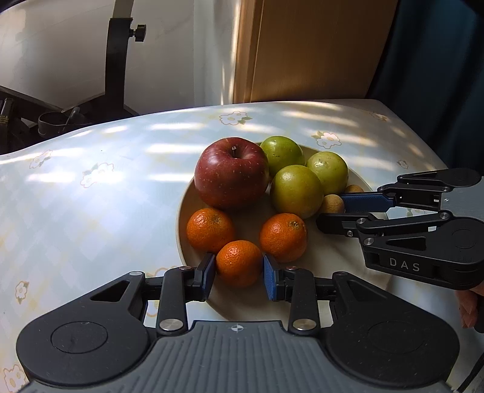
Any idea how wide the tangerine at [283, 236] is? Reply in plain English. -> Width-wise, the tangerine at [283, 236] comes in at 37 millimeters.
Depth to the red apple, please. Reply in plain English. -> In camera coordinates, the red apple has a depth of 165 millimeters.
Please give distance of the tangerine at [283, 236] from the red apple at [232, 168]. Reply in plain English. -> The estimated distance from the red apple at [232, 168] to the tangerine at [283, 236] is 62 millimeters.
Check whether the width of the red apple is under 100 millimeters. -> Yep.
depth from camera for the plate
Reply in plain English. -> In this image, the depth of the plate is roughly 189 millimeters.
